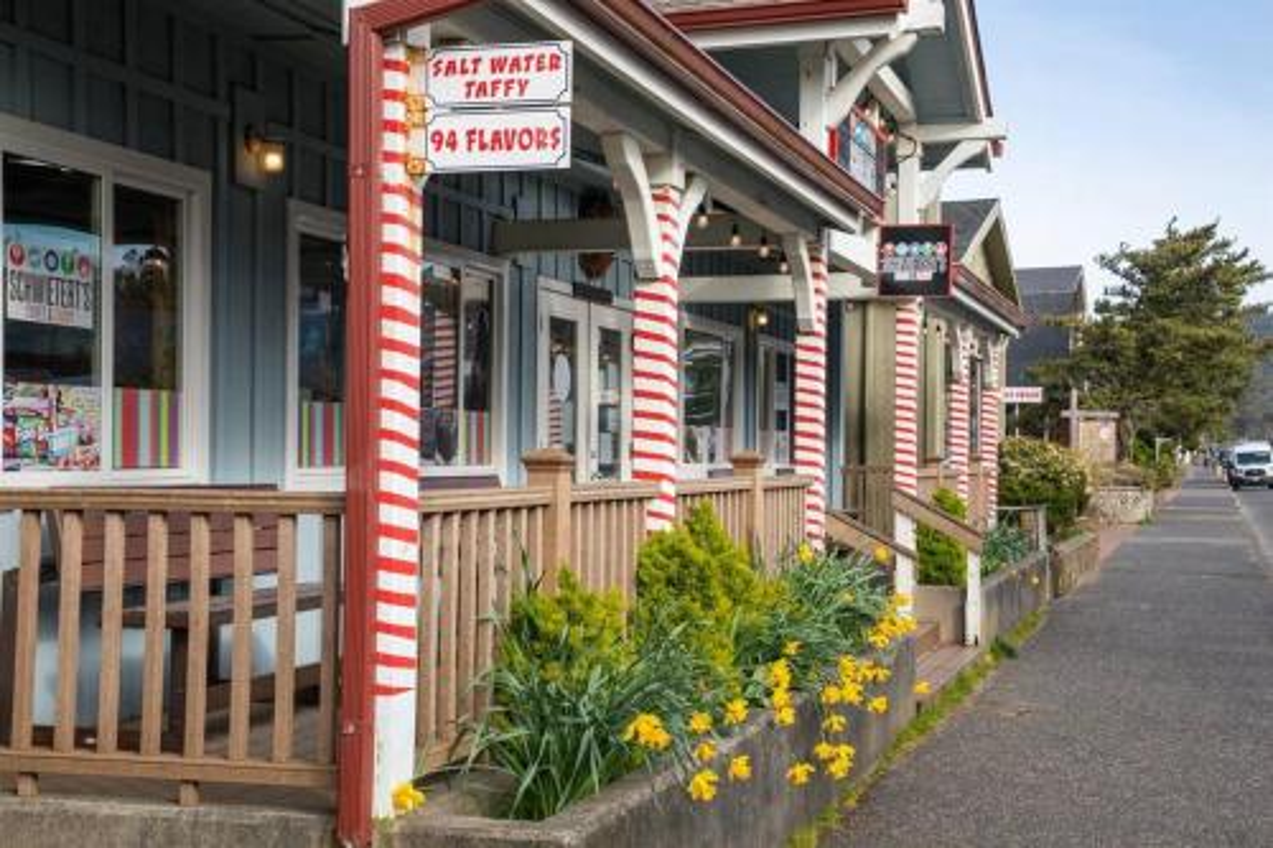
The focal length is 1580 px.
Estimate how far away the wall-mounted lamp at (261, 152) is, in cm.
782.8
